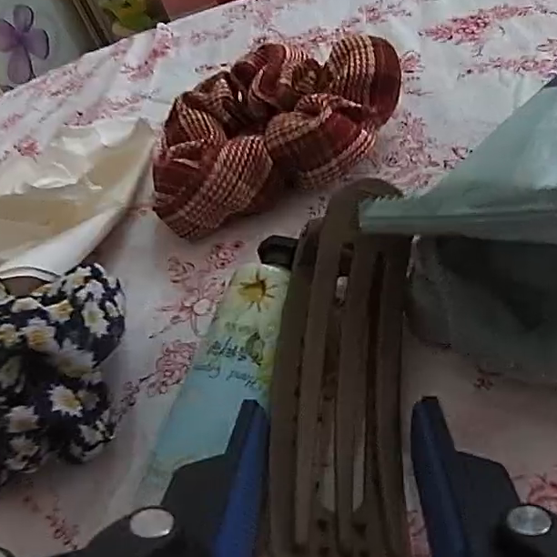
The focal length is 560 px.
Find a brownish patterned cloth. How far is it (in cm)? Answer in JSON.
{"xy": [277, 123], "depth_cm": 18.0}
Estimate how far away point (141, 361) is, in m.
0.17
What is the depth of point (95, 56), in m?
0.36
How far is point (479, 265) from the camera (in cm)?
12.6
